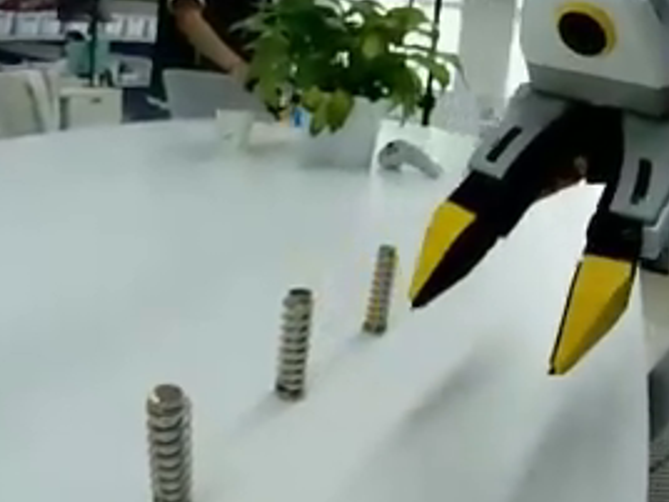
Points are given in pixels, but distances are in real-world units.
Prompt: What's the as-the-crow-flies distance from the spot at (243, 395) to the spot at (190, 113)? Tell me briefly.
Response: Looks like 1318 mm.

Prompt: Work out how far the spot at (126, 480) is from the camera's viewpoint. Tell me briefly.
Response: Roughly 191 mm.

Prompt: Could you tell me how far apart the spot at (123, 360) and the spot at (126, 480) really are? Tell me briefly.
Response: roughly 97 mm

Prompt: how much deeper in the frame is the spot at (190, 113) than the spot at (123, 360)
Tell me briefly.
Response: Just about 1163 mm.

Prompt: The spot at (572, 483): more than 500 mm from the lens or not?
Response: no

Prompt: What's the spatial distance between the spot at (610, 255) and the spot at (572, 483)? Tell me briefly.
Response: Estimated: 114 mm.

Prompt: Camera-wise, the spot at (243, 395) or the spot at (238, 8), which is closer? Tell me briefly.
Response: Looks like the spot at (243, 395).

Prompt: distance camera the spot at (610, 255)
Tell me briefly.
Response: The camera is 190 mm from the spot at (610, 255).

